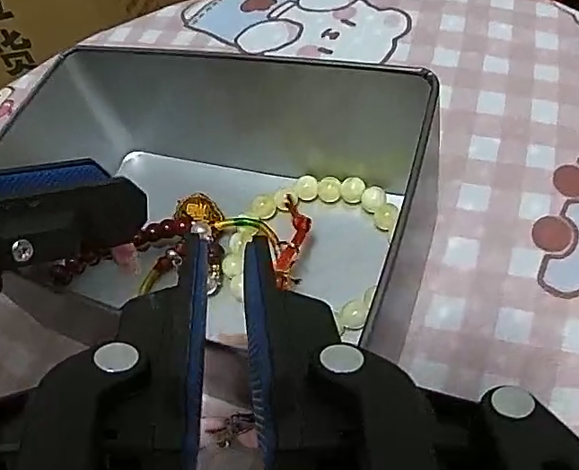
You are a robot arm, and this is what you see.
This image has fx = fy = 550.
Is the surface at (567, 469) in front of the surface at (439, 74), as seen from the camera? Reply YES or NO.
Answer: YES
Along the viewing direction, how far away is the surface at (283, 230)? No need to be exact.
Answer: 8 in
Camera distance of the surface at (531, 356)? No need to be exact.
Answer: 7 in
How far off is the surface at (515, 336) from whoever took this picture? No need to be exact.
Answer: 7 in
